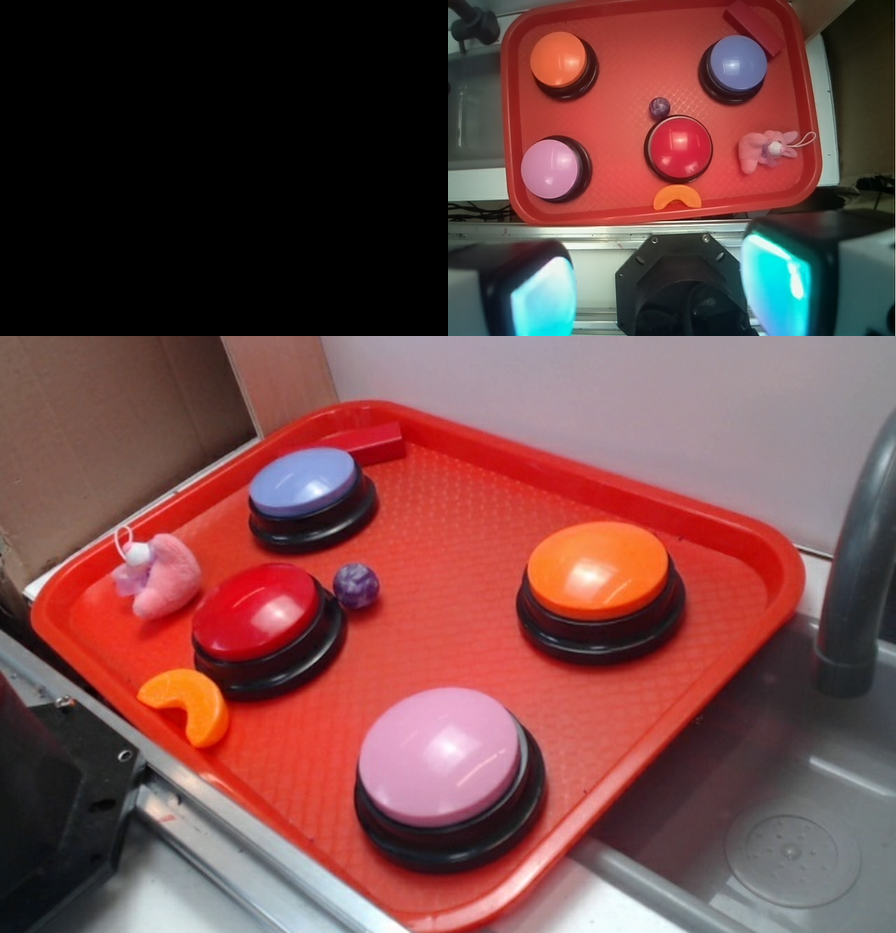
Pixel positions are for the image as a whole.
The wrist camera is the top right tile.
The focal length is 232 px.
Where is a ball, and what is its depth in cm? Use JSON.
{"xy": [658, 107], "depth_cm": 27.7}
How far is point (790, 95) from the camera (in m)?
0.31
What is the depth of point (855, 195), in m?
0.29
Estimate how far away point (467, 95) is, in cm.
30.0
